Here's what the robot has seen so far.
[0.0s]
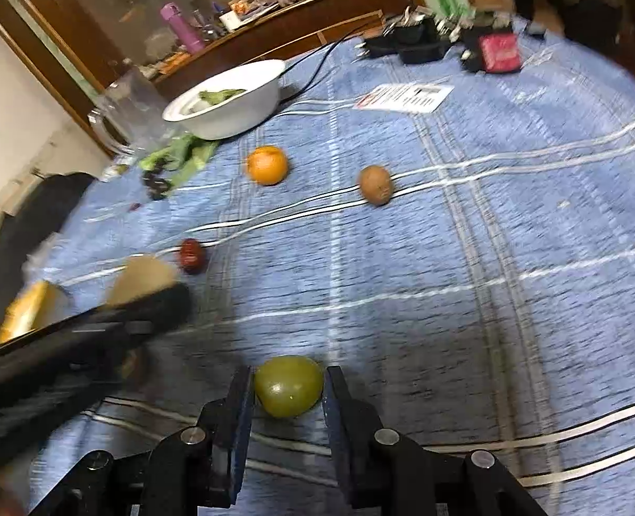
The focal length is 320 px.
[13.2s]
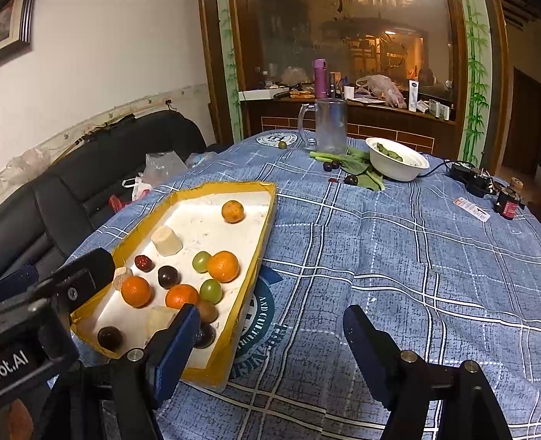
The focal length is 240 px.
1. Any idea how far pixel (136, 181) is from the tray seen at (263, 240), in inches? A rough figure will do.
approximately 39 inches
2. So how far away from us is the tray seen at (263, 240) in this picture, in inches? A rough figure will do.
approximately 10 inches
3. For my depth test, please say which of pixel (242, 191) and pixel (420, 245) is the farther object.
pixel (242, 191)
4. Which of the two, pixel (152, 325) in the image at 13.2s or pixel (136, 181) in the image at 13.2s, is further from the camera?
pixel (136, 181) in the image at 13.2s
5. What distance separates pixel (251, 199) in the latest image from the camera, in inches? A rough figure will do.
approximately 15 inches
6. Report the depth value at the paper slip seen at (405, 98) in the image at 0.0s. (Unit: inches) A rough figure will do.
approximately 10 inches
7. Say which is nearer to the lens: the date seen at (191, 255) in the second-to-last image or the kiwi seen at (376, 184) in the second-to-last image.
the kiwi
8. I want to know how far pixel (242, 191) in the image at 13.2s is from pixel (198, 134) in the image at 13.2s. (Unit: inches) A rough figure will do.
approximately 48 inches
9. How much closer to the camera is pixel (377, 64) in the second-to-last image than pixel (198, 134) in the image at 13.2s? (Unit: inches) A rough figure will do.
42 inches
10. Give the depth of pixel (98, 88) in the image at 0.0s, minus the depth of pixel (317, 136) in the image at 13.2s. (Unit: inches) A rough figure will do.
17 inches
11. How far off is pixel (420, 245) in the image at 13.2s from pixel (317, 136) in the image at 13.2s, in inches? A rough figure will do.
approximately 15 inches
